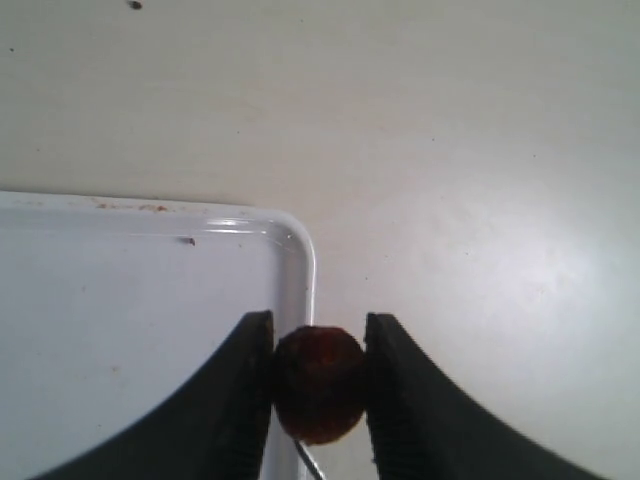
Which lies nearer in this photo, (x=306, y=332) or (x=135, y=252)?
(x=306, y=332)

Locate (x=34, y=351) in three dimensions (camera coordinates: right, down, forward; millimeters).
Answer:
(-123, 58, 215)

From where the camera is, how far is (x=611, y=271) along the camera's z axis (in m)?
0.450

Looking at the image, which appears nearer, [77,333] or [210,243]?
[77,333]

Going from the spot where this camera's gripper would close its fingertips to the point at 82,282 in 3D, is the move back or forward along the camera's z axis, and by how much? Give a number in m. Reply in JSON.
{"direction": "forward", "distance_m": 0.105}

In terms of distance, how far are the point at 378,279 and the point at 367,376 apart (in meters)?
0.205

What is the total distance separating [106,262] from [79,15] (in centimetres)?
11.3

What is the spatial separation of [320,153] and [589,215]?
10.85 inches

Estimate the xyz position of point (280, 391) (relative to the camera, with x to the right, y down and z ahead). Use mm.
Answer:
(-8, 39, 110)

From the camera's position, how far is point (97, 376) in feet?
0.748

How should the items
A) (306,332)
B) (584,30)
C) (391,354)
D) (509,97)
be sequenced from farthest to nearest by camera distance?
1. (584,30)
2. (509,97)
3. (306,332)
4. (391,354)

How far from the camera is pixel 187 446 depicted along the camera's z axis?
6.5cm

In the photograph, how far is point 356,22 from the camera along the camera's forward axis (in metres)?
0.305

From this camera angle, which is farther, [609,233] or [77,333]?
[609,233]

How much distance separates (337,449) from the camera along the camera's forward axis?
11.74 inches

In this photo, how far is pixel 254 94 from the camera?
270mm

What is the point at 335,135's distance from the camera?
0.974 ft

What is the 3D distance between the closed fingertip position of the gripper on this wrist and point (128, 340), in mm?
149

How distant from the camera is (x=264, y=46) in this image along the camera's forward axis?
273mm

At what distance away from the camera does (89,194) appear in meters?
0.227

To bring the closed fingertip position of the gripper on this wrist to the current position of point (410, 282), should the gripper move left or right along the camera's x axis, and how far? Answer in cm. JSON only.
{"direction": "right", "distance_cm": 6.0}

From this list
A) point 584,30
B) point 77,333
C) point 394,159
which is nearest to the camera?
point 77,333

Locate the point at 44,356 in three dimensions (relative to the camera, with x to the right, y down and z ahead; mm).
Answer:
(-119, 61, 217)

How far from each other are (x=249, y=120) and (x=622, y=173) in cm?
37.1

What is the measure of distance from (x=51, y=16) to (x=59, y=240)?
99mm

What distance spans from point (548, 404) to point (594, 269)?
12.4 cm

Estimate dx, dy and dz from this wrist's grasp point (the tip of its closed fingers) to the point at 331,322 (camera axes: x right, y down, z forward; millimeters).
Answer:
(6, 31, 176)
